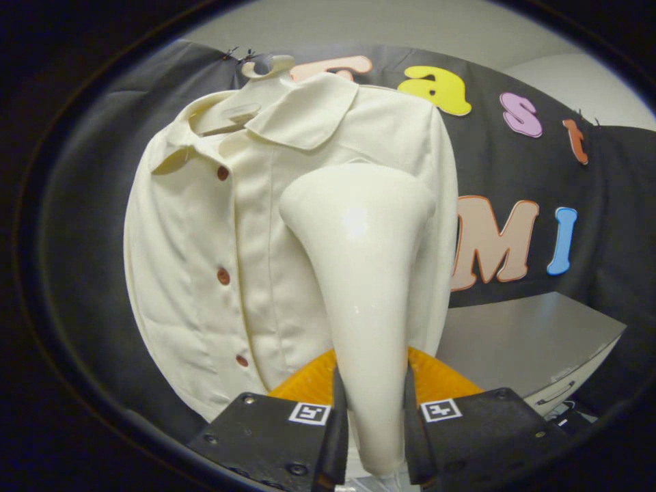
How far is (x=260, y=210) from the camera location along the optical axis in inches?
6.96

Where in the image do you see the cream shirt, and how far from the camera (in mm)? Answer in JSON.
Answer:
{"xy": [221, 239], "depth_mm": 184}

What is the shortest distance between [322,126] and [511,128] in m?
0.729

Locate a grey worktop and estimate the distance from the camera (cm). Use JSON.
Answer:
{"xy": [523, 334], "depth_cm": 26.9}

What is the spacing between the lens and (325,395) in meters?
0.078

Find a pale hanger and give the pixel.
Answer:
[263, 67]

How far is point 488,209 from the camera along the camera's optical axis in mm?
507

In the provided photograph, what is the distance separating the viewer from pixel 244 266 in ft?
0.600

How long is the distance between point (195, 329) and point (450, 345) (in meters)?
0.380

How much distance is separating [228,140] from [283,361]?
239 millimetres

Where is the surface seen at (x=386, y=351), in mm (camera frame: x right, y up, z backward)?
(27, -60, -97)

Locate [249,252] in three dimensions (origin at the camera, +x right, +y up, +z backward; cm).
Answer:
(-6.6, -0.6, -18.1)

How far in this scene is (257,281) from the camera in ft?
0.599

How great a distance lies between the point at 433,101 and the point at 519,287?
30.13 inches

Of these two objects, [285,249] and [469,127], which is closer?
[285,249]

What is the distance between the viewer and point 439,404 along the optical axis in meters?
0.054

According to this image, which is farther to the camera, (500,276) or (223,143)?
(500,276)

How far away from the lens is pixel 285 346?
0.602 feet

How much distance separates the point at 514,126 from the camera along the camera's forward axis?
439mm

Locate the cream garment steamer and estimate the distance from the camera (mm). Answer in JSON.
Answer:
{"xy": [361, 274], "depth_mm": 113}

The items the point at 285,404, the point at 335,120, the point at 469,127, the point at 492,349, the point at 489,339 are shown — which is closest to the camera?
the point at 285,404
